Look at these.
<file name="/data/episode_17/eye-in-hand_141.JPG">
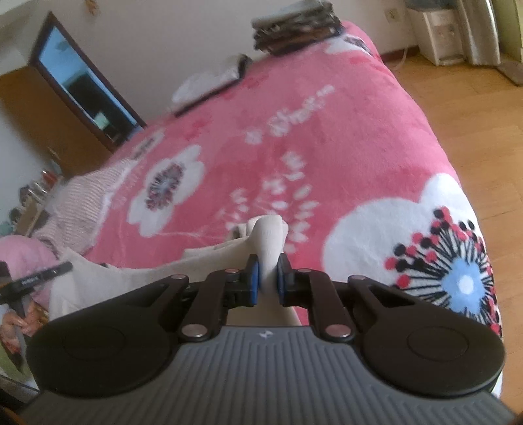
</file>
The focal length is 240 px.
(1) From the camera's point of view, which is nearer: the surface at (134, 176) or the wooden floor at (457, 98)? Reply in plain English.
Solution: I'd say the surface at (134, 176).
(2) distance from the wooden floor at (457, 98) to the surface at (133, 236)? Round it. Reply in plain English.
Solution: Estimated: 140 centimetres.
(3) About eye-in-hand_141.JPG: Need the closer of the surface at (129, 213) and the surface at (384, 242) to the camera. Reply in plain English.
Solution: That would be the surface at (384, 242).
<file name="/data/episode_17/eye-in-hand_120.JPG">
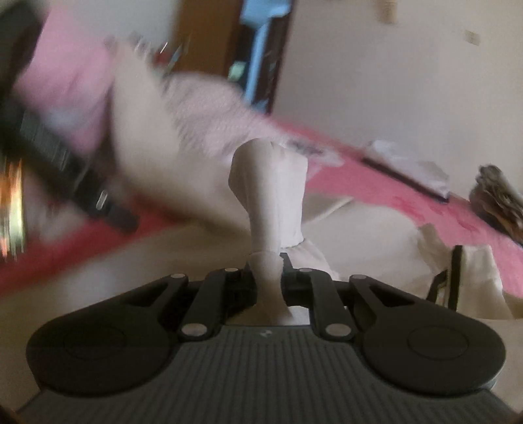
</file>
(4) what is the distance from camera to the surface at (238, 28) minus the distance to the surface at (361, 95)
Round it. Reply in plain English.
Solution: About 61 centimetres further away.
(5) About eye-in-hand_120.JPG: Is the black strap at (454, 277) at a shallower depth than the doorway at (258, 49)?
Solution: Yes.
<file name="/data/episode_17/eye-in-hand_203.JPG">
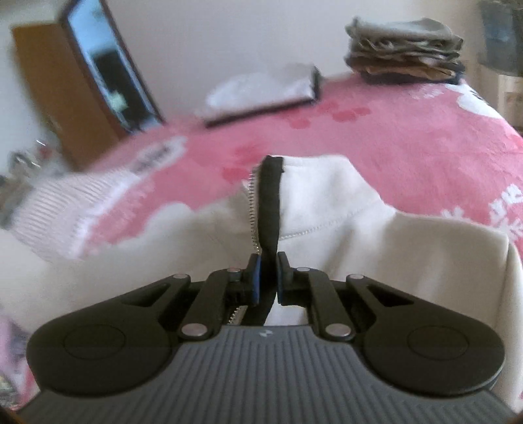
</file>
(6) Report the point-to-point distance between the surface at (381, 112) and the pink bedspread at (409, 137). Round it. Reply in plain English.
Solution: Close to 10 centimetres.
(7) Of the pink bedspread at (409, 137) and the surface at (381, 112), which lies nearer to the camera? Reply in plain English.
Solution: It's the pink bedspread at (409, 137).
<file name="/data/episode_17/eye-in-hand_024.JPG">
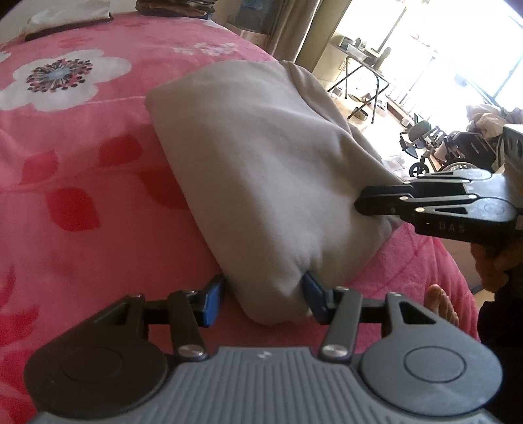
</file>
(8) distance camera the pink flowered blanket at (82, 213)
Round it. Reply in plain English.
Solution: The depth is 15 centimetres.
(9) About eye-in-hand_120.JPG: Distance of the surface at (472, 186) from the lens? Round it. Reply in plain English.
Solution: That's 110 centimetres.
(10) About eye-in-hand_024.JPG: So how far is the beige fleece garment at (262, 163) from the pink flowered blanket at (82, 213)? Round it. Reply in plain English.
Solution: Roughly 14 centimetres in a straight line.
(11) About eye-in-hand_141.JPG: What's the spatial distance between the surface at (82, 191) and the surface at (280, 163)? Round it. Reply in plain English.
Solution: Estimated: 68 centimetres.
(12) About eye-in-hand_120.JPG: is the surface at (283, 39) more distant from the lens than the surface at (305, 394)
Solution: Yes.
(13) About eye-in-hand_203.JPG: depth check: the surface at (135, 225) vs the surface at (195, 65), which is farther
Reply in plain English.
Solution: The surface at (195, 65) is more distant.
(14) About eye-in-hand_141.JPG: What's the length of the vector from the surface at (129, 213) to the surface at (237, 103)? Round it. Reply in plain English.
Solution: About 38 centimetres, straight-line.
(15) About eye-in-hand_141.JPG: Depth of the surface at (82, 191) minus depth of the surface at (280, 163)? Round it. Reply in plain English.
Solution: 31 centimetres more distance.
